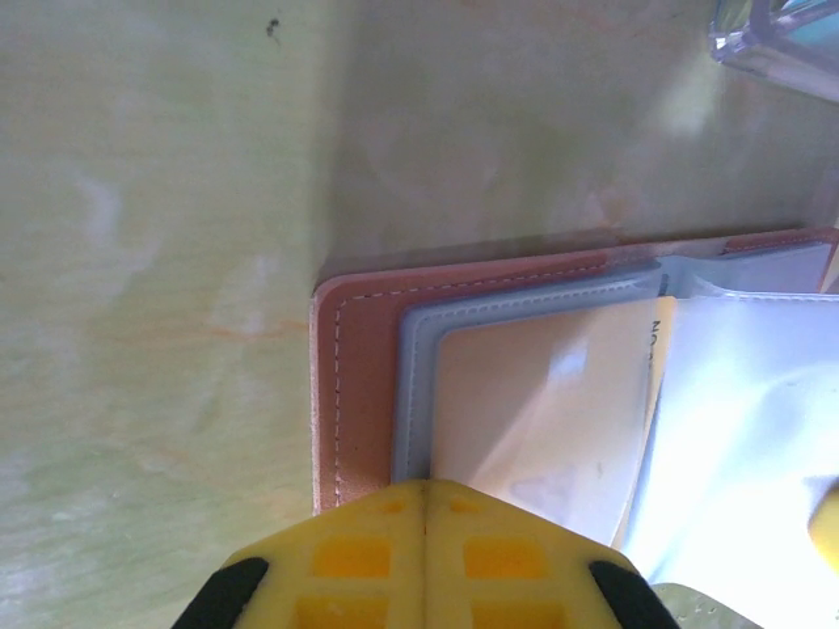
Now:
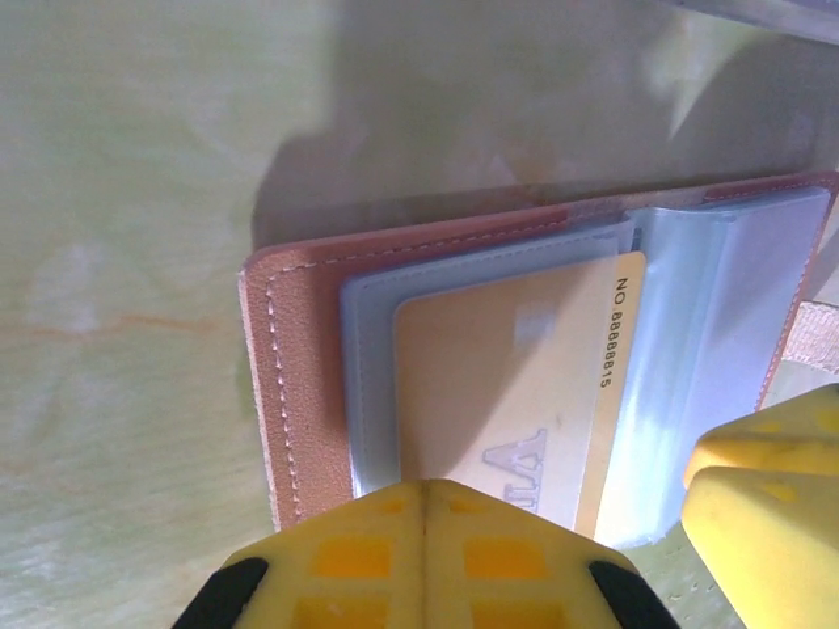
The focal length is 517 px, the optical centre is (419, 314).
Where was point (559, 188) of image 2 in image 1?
[636, 226]
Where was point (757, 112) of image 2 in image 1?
[797, 166]
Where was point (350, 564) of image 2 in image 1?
on the gripper
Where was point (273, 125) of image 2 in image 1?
[427, 159]
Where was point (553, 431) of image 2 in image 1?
[615, 448]
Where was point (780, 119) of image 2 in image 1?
[814, 174]
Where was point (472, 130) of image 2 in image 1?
[577, 172]
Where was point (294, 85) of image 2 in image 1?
[449, 126]
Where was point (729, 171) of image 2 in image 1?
[770, 217]
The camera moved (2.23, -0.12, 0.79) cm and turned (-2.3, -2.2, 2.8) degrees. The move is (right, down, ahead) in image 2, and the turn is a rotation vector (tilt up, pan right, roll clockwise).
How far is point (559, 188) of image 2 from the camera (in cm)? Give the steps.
Match in image 1: (636, 226)
Lens distortion: small
Corrected for the turn = (636, 226) rotated by (2.3, 2.2, -2.8) degrees = (656, 192)
Parallax in x = 656 − 559 = 97 px
Pixels from centre = 656 − 419 = 237 px
Depth = (focal length × move right − pixels from centre × move ahead) ÷ parallax = (517 × 2.23 − 237 × 0.79) ÷ 97 = (1152.91 − 187.23) ÷ 97 = 965.68 ÷ 97 = 10.0 cm
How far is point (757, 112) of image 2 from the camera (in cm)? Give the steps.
Match in image 1: (797, 166)
Lens distortion: small
Corrected for the turn = (797, 166) rotated by (2.3, 2.2, -2.8) degrees = (825, 119)
Parallax in x = 825 − 757 = 68 px
Pixels from centre = 825 − 419 = 406 px
Depth = (focal length × move right − pixels from centre × move ahead) ÷ parallax = (517 × 2.23 − 406 × 0.79) ÷ 68 = (1152.91 − 320.74) ÷ 68 = 832.17 ÷ 68 = 12.2 cm
